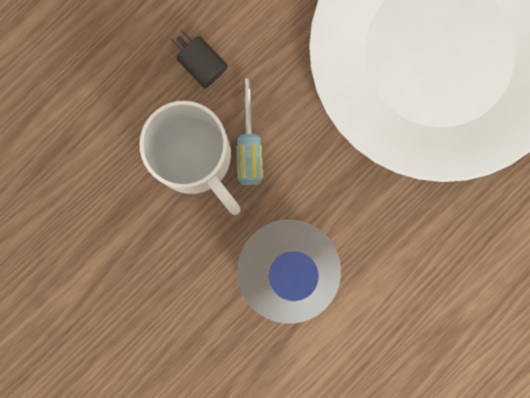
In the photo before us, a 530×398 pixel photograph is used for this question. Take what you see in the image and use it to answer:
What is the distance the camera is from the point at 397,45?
2.738 feet

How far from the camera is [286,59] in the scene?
0.838 meters

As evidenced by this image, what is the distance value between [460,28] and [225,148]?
26.4 centimetres

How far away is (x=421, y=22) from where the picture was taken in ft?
2.741

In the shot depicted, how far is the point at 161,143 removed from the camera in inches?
32.67

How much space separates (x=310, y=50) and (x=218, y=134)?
117 mm

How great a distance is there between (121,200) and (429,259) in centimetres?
29.7

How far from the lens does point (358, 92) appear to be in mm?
827

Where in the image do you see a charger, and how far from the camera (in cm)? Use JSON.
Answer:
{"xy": [200, 60], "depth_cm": 81.2}

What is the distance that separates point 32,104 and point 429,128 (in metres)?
0.378

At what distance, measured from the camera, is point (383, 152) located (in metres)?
0.815

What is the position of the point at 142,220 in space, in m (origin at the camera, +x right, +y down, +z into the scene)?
(-0.117, 0.020, 0.830)

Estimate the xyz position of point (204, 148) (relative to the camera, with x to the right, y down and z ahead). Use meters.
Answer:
(-0.058, -0.047, 0.829)

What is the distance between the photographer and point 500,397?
819 millimetres

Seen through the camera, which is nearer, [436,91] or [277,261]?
[277,261]

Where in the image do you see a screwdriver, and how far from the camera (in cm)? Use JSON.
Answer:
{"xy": [248, 147], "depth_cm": 81.1}

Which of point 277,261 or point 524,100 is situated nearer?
point 277,261

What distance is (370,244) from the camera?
828 mm
